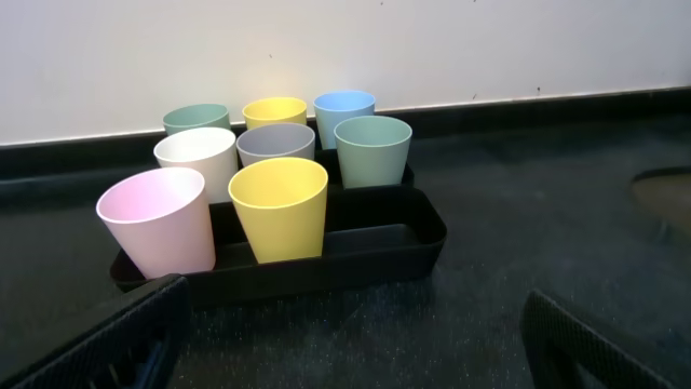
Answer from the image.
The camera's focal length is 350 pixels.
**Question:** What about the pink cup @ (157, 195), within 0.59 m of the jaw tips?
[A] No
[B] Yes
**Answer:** [B] Yes

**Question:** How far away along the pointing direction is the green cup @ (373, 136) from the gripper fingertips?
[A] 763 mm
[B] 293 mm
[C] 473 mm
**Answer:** [B] 293 mm

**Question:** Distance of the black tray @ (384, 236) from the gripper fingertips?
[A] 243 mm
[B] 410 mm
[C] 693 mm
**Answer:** [A] 243 mm

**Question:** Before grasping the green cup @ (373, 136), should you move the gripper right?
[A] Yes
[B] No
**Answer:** [A] Yes

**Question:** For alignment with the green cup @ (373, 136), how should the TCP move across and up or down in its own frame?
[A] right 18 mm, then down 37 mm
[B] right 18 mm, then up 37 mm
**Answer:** [A] right 18 mm, then down 37 mm

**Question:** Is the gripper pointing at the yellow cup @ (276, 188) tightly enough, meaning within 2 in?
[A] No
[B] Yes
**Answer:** [A] No

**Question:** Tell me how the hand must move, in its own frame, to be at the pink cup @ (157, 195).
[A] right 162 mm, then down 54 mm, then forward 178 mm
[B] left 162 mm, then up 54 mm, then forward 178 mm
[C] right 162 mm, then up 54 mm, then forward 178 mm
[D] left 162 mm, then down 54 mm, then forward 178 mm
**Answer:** [D] left 162 mm, then down 54 mm, then forward 178 mm

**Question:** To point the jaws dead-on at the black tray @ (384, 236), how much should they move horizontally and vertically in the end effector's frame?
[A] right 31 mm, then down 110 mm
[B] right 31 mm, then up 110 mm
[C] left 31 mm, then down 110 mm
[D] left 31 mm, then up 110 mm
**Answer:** [A] right 31 mm, then down 110 mm

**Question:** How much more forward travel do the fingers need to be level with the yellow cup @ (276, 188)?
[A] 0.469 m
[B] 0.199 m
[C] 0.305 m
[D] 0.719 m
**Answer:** [B] 0.199 m

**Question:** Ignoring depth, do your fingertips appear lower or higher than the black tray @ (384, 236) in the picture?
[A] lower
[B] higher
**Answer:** [A] lower

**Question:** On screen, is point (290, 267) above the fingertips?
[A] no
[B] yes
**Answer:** [B] yes

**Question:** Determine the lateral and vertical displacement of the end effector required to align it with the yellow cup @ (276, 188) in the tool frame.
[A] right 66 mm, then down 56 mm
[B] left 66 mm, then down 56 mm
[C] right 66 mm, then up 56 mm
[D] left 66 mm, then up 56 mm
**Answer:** [B] left 66 mm, then down 56 mm

